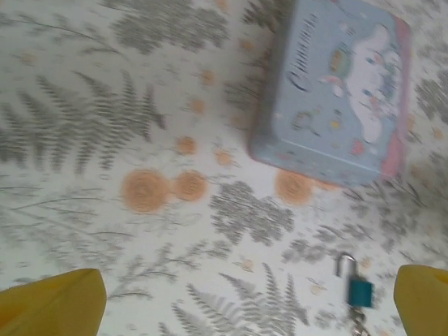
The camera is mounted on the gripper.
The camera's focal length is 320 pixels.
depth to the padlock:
30.9cm
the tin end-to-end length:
18.3cm
